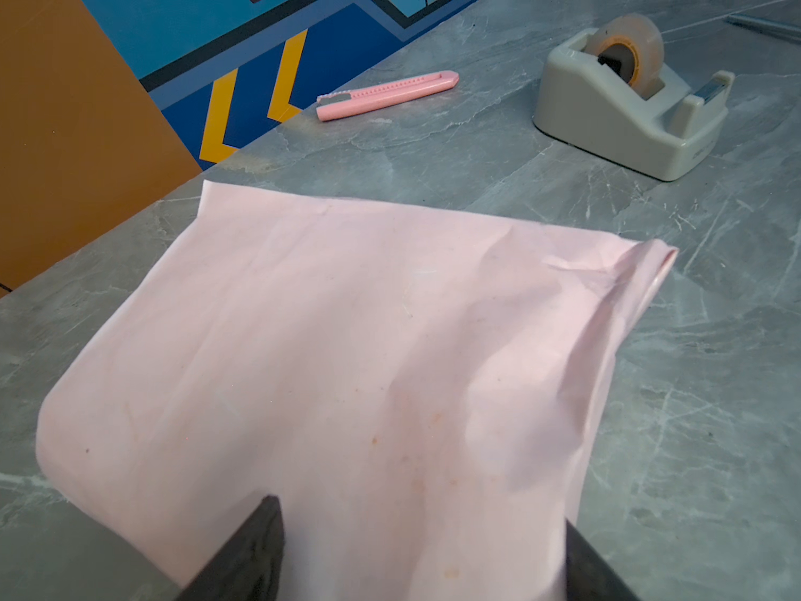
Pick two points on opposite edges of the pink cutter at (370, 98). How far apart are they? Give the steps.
Real span ≈ 14.0 cm
Edges: (317, 110), (457, 81)
Apparent span = sqrt((457 - 317)^2 + (110 - 81)^2) = 143 px
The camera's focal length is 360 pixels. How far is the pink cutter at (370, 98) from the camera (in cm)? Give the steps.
Distance = focal length * real span / apparent span = 360 * 14.0 / 143 = 35.2 cm
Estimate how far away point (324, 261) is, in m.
0.15
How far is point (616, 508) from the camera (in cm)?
15.0
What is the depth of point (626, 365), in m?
0.18
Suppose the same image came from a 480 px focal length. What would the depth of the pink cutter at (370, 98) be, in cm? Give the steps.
Distance = focal length * real span / apparent span = 480 * 14.0 / 143 = 47.0 cm
